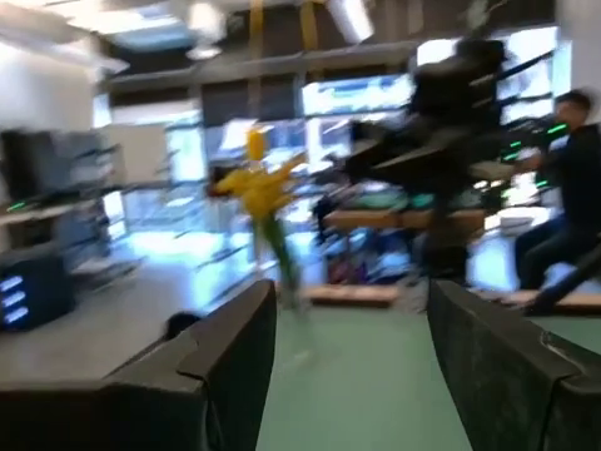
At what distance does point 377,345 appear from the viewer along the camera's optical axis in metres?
0.61

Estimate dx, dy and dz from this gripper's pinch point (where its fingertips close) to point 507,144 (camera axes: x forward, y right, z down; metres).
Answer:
(0.221, 0.158, -0.087)

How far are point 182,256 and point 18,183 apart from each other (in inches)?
71.10

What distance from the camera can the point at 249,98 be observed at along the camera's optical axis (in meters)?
4.70

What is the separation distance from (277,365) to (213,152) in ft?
14.64

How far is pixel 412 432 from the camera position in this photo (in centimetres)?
41.4

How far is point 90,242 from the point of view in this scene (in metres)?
4.35

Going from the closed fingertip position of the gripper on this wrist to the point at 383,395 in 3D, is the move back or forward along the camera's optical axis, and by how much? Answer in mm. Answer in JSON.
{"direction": "forward", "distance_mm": 374}

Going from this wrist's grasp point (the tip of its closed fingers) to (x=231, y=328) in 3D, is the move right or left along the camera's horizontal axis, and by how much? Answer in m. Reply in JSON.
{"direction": "left", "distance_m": 0.027}

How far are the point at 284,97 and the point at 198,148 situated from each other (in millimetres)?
1180

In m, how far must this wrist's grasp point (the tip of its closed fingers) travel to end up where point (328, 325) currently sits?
0.61

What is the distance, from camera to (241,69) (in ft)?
15.31

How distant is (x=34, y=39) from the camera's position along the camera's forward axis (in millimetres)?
4004

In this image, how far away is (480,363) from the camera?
0.252 feet

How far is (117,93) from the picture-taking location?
5013 millimetres

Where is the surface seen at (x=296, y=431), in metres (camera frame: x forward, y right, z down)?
(0.432, -0.004, 0.221)

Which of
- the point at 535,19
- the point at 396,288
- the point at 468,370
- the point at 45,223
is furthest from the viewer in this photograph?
the point at 535,19

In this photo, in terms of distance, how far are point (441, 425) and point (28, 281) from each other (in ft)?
11.15

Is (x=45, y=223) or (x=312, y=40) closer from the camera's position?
(x=45, y=223)

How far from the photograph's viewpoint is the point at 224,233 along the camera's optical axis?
469.6 centimetres

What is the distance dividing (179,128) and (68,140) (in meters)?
1.34

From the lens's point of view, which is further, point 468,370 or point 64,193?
point 64,193

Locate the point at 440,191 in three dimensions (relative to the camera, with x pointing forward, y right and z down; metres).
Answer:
(0.348, 0.121, -0.030)

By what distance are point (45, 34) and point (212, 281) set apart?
116.81 inches

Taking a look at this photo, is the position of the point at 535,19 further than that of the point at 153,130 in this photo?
No

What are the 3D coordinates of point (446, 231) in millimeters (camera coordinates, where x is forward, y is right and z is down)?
(650, 237, 9)

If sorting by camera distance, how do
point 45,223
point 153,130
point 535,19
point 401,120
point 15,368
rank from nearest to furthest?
point 401,120 < point 15,368 < point 45,223 < point 535,19 < point 153,130
